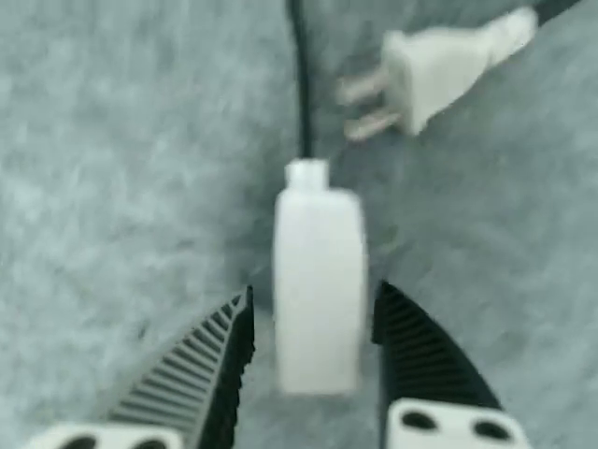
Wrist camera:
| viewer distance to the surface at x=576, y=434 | 15 centimeters |
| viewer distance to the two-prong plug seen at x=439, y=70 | 10 centimeters |
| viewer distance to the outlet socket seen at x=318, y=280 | 10 centimeters |
